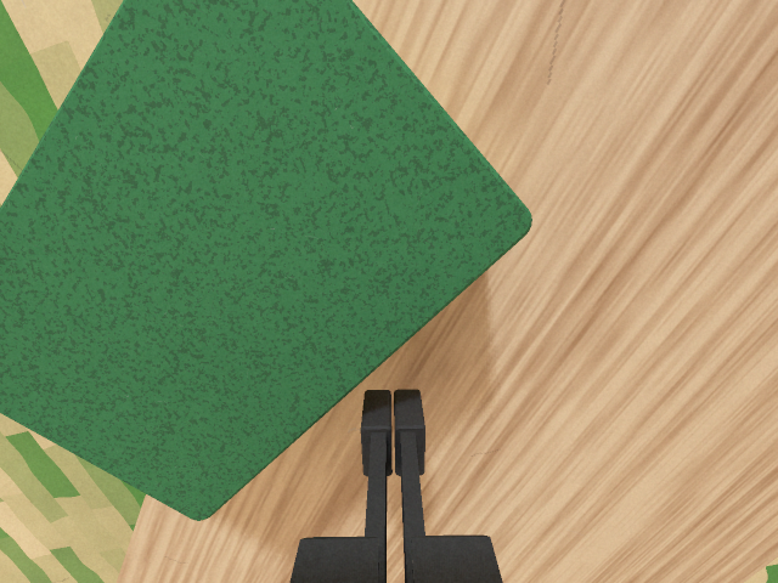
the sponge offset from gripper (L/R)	Left: 3.1 cm.
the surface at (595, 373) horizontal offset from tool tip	Right: 7.0 cm.
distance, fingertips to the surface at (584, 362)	6.8 cm.
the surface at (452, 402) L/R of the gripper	Right.
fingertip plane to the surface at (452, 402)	1.8 cm.
